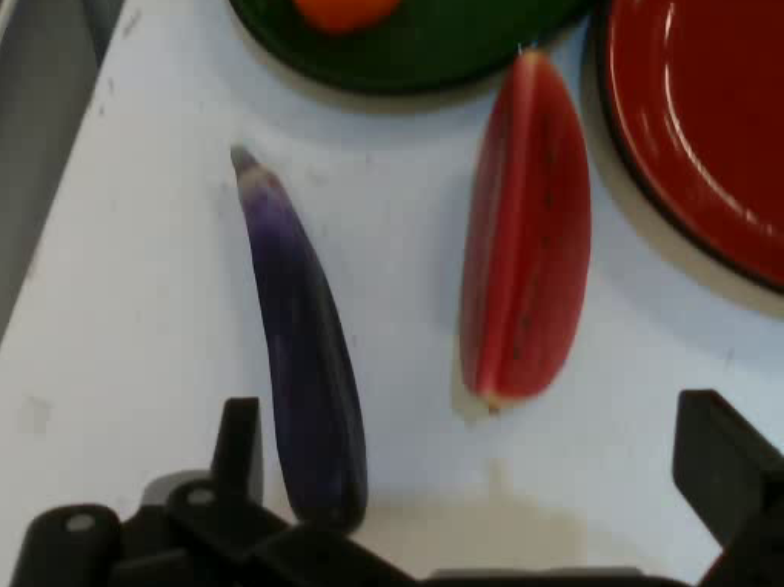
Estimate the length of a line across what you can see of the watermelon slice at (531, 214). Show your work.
Actual size ≈ 14.8 cm
Opposite edges: (508, 402), (551, 62)
Size in the image = √((551 - 508)² + (402 - 62)²) = 343 px
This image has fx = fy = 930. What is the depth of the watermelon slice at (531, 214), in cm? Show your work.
Depth = focal length × actual size / size in the image = 930 × 14.8 / 343 = 40.1 cm
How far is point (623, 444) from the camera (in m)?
0.427
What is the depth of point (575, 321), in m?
0.423
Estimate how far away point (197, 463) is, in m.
0.492
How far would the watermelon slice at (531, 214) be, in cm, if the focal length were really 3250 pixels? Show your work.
Depth = focal length × actual size / size in the image = 3250 × 14.8 / 343 = 140.2 cm
